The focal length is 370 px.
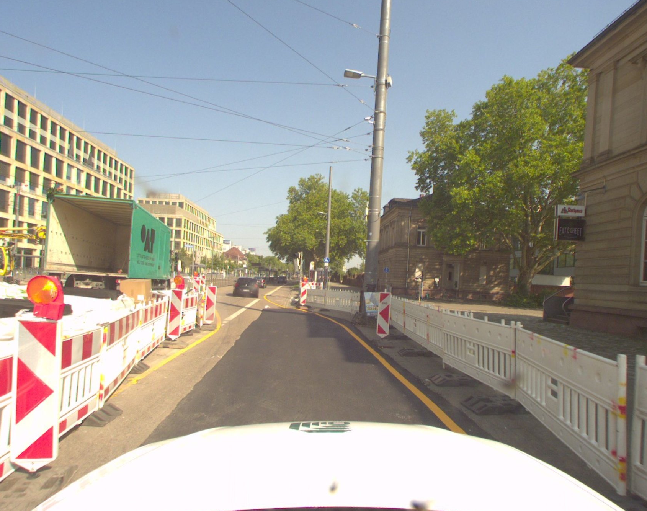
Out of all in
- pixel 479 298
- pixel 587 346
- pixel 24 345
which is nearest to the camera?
pixel 24 345

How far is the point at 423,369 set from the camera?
22.2ft

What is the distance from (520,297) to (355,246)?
35.9 metres

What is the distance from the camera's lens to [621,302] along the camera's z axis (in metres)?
12.2

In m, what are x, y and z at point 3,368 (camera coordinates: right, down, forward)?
(-2.32, 0.81, 2.58)

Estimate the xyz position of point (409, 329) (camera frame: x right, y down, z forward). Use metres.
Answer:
(2.19, 1.87, 9.43)

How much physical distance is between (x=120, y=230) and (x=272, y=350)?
536 inches

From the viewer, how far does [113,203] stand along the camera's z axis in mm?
12562

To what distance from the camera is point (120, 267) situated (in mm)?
17615

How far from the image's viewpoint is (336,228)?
54554 millimetres

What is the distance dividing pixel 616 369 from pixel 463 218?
30.2 m

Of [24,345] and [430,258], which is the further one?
[430,258]

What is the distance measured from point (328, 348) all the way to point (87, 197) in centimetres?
951

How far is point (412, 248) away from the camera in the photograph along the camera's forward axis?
41.6 m

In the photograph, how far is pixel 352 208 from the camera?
5844cm

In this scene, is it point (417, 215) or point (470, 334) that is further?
point (417, 215)

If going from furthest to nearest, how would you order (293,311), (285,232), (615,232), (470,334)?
1. (285,232)
2. (293,311)
3. (615,232)
4. (470,334)

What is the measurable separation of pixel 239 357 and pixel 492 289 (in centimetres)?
4022

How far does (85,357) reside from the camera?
113 inches

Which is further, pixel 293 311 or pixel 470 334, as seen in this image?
pixel 293 311

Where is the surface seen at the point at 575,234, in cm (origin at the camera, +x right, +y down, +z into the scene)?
(923, -74, 1393)

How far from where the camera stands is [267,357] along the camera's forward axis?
711cm

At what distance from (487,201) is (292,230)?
30.4 metres
